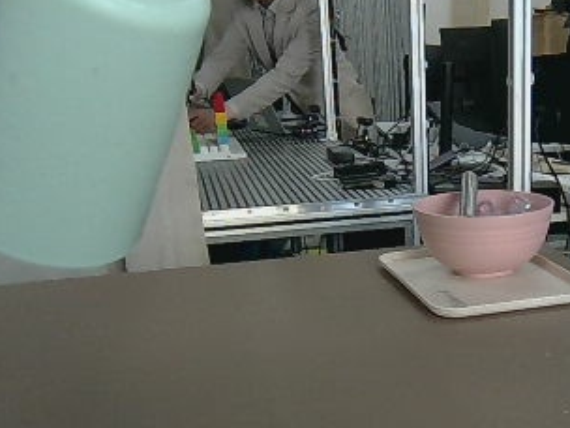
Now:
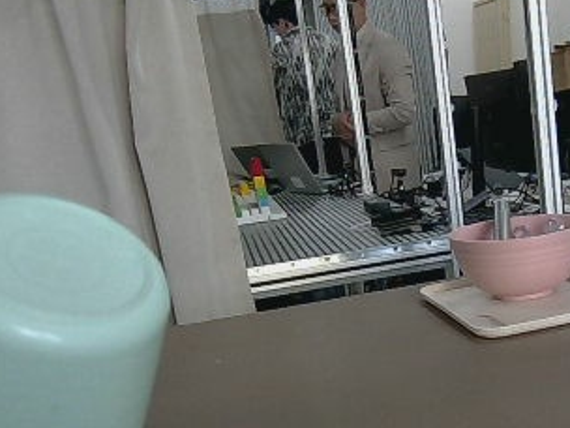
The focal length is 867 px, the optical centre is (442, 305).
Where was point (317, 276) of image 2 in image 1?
[275, 226]
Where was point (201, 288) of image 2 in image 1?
[155, 232]
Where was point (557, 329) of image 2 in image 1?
[516, 314]
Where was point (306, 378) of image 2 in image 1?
[257, 346]
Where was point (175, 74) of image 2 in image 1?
hidden
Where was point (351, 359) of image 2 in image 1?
[304, 329]
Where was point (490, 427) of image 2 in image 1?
[442, 418]
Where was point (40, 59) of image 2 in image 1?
out of view
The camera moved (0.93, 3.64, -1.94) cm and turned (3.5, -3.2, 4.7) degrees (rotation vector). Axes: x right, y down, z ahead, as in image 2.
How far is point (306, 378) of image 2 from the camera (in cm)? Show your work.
Same point in image 1: (257, 346)
Lens distortion: small
Corrected for the turn = (257, 346) rotated by (-3.5, 3.2, -4.7) degrees = (312, 412)
Parallax in y = 412 − 378 = 34 px
Pixels from centre = 412 − 305 = 107 px
Depth = (focal length × move down − pixels from centre × move ahead) / parallax = (867 × 3.64 − 107 × (-1.94)) / 34 = (3155.88 − (-207.58)) / 34 = 3363.46 / 34 = 98.9 cm
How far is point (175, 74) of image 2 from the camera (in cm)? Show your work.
Same point in image 1: hidden, so can't triangulate
Depth ≈ 177.3 cm
